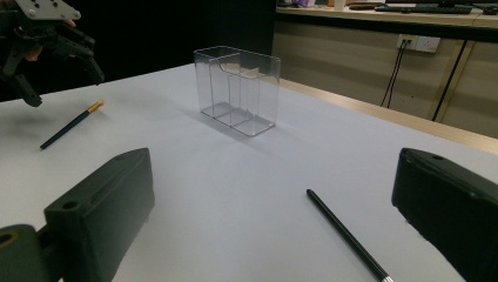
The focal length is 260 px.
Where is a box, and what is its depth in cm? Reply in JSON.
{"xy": [230, 82], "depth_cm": 34.5}
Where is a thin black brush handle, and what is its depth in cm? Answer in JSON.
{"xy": [374, 267], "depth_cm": 18.7}
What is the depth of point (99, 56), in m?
0.815
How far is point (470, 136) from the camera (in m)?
0.398
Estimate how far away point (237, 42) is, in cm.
123.6
